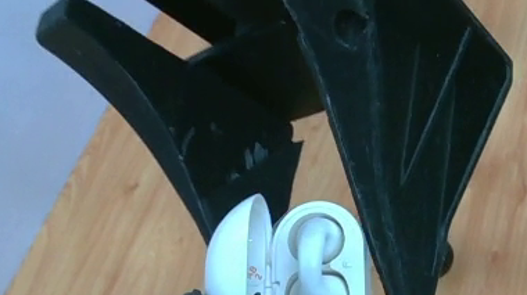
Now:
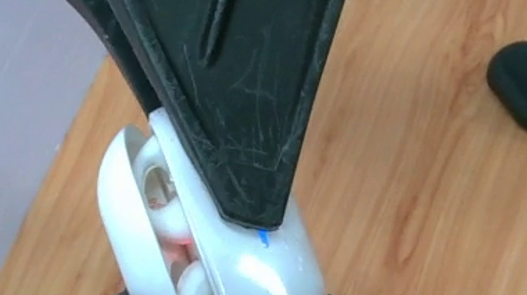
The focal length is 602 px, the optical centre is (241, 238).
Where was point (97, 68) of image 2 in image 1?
[36, 232]
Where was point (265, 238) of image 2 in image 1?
moved
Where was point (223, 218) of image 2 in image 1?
moved
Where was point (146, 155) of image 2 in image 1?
moved
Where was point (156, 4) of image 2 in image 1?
moved
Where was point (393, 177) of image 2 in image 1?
out of view
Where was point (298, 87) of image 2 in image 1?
moved
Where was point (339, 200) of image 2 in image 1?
out of view
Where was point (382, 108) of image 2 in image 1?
hidden
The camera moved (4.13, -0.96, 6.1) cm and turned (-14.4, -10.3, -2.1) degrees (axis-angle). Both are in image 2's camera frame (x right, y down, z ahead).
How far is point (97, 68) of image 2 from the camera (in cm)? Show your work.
Match in image 1: (36, 232)
Lens distortion: small
With the camera's turn undone = (36, 232) rotated by (14.4, 10.3, 2.1) degrees = (150, 75)
Parallax in x = 150 − 97 = 53 px
Pixels from centre = 150 − 241 = -91 px
Depth = (focal length × move right − pixels from centre × move ahead) ÷ parallax = (602 × 4.13 − (-91) × 6.1) ÷ 53 = (2486.26 − (-555.1)) ÷ 53 = 3041.36 ÷ 53 = 57.4 cm
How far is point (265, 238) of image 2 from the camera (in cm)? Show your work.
Match in image 1: it moved, so can't triangulate
Estimated depth ≈ 12.9 cm
